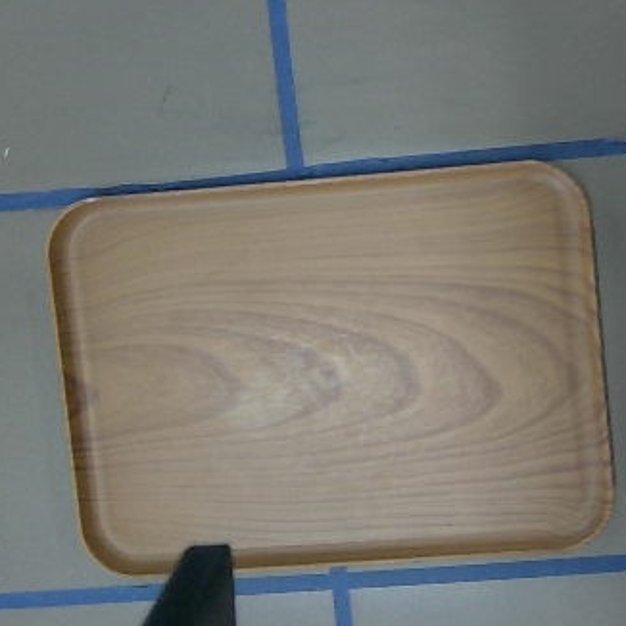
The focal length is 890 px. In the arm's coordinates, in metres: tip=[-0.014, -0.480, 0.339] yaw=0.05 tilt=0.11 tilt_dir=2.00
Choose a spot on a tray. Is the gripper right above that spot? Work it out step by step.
Tray: at (340, 367)
Spot straight below the gripper: (482, 336)
Offset right in the image: about -0.082 m
Offset up in the image: about -0.016 m
Image right, in the arm's axes = (cos(yaw), sin(yaw)) = (cos(0.05), sin(0.05)) = (0.999, 0.050)
Image up, in the arm's axes = (-sin(yaw), cos(yaw)) = (-0.050, 0.999)
Move = offset right * image right + offset up * image up = -0.082 * (0.999, 0.050) + (-0.016) * (-0.050, 0.999) = (-0.081, -0.020) m
New position = tip + move = (-0.014, -0.480) + (-0.081, -0.020) = (-0.095, -0.500) m
Distance to move = sqrt((-0.081)^2 + (-0.020)^2) = 0.083 m
Lined up (within 0.02 m)? 0.083 >= 0.02, so no
